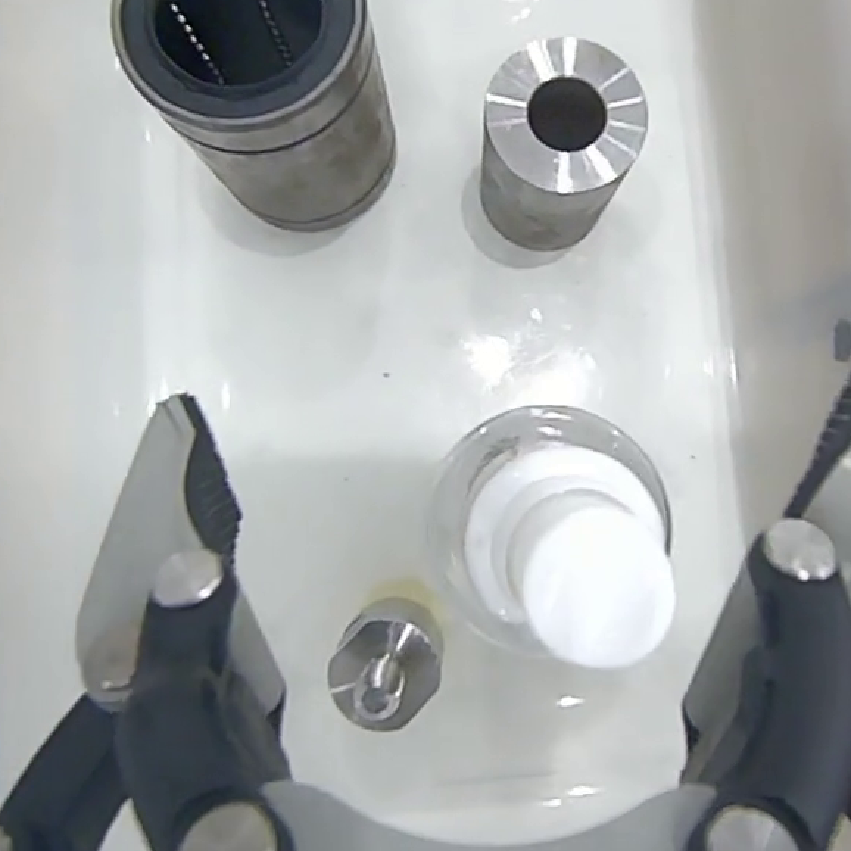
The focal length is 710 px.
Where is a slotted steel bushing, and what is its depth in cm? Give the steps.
Position in the image: (557, 145)
Endpoints: (483, 140), (641, 147)
Apparent span = √((641 - 483)² + (147 - 140)²) = 158 px
True span ≈ 3.6 cm
Distance from the camera = focal length · true span / apparent span = 710 · 3.6 / 158 = 16.2 cm
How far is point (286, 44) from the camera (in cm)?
17.8
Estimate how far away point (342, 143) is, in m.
0.162
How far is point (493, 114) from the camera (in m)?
0.162
